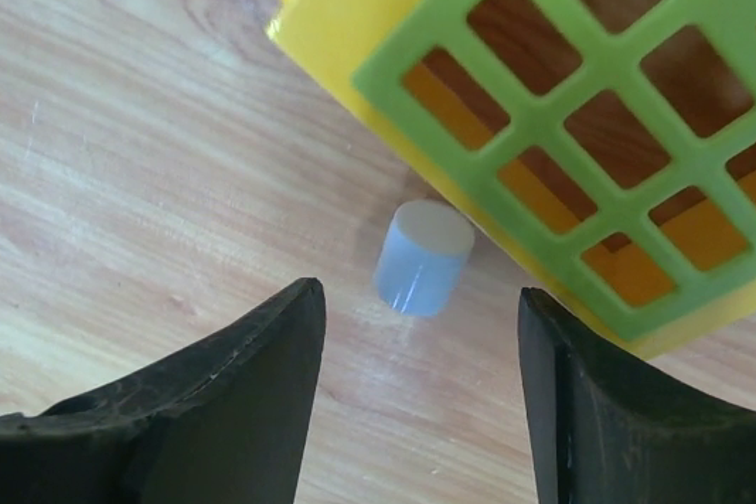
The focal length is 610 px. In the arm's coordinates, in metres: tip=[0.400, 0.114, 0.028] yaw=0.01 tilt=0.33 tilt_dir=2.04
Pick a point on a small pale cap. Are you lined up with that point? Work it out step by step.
Small pale cap: at (424, 258)
Where the gripper would land: (418, 295)
Offset right in the picture ≈ 0.002 m
Offset up in the picture ≈ 0.014 m
Picture right, in the arm's axes = (cos(yaw), sin(yaw)) = (cos(0.01), sin(0.01)) = (1.000, 0.010)
Picture up, in the arm's axes = (-sin(yaw), cos(yaw)) = (-0.010, 1.000)
Move = offset right · picture right + offset up · picture up = 0.002 · (1.000, 0.010) + 0.014 · (-0.010, 1.000) = (0.002, 0.014) m
Target = tip + move = (0.400, 0.114) + (0.002, 0.014) = (0.402, 0.128) m
Distance to move = √(0.002² + 0.014²) = 0.014 m
Lined up (within 0.02 m)? 0.014 < 0.02, so yes
